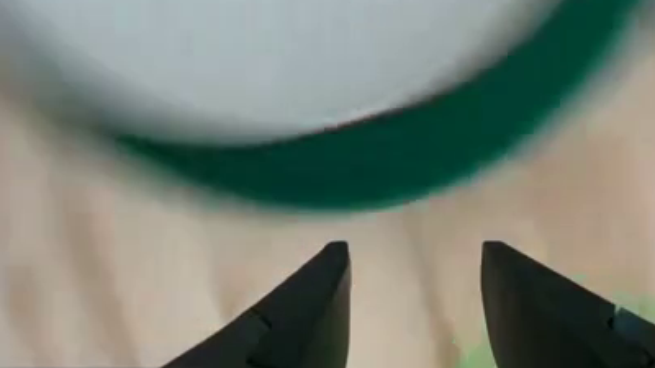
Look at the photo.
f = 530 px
### Any idea how far the surface at column 153, row 25 is from the surface at column 636, row 66?
It comes to 192 millimeters.

### How far off is the surface at column 31, row 115 from the surface at column 138, row 115?
About 45 millimeters.

### The surface at column 636, row 66 is how far from the camera?
Depth: 196 millimeters.

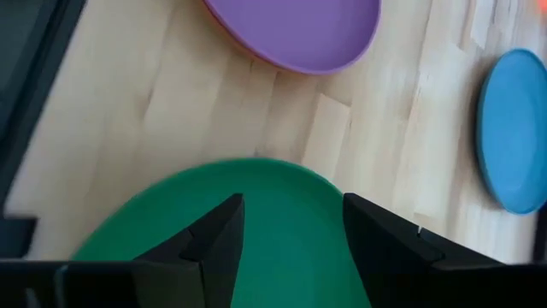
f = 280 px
### Any idea how far the surface at column 27, row 40 is from the surface at column 516, row 144?
It comes to 631 millimeters.

### How far off is the surface at column 445, row 27 from the surface at column 491, row 241?
About 333 millimeters.

### The surface at column 491, row 241 is how far from the camera?
Depth: 432 millimeters.

